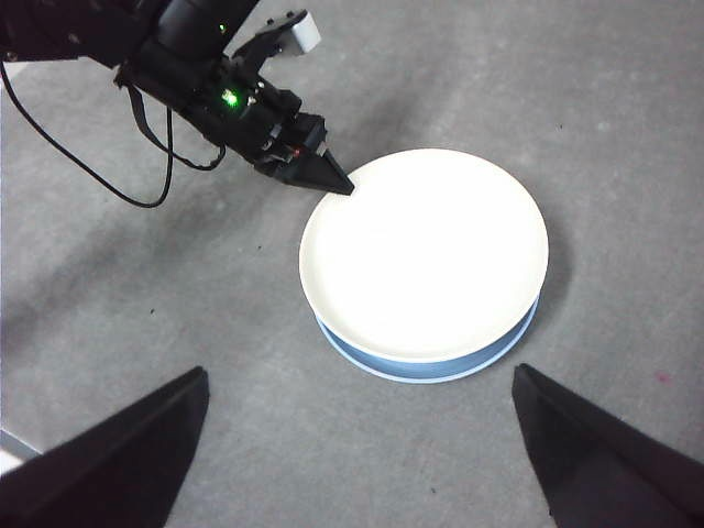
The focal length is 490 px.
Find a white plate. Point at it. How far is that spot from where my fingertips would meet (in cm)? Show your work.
Where the fingertips would meet: pixel (364, 381), depth ≈ 12.3 cm
White plate: pixel (424, 264), depth ≈ 42.6 cm
Forward = object depth - fingertip depth = 42.6 - 12.3 = 30.3 cm
Right of the fingertips ≈ 5.4 cm
Down from the fingertips ≈ -2.8 cm
Total distance = √(forward² + right² + down²) = √(30.3² + 5.4² + (-2.8)²) = 30.9 cm
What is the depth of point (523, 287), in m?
0.390
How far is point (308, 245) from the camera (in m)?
0.443
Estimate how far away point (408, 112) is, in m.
0.578
